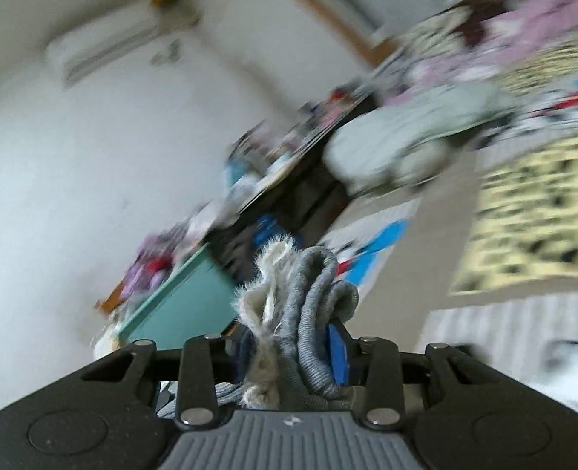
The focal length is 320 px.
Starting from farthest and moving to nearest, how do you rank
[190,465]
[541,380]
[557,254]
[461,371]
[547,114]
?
[547,114], [557,254], [541,380], [461,371], [190,465]

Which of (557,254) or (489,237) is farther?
(489,237)

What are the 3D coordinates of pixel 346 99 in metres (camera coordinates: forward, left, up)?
(1.616, -0.317, 0.750)

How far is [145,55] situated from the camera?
1722 millimetres

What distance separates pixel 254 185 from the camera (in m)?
1.372

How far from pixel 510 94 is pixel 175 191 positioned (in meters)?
1.562

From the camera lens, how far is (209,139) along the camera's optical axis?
1.793 metres

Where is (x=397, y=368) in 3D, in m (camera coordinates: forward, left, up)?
(0.074, -0.029, -0.035)

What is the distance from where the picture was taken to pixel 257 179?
1.382 meters

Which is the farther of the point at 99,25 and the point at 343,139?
the point at 99,25

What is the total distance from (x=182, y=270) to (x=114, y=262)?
56.4cm

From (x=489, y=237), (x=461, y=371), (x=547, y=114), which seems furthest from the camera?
(x=547, y=114)

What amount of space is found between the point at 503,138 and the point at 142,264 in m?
1.341

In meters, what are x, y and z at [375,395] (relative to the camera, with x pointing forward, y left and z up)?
(0.062, -0.019, -0.036)

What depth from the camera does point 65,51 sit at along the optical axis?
140.3 cm

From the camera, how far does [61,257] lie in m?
1.277

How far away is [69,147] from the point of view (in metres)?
1.396

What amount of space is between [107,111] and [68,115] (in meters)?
0.248

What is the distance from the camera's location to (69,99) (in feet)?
4.709

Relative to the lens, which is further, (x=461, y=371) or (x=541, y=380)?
(x=541, y=380)

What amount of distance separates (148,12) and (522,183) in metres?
2.472

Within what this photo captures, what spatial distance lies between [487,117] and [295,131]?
1356 mm

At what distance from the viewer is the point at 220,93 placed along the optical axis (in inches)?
75.07
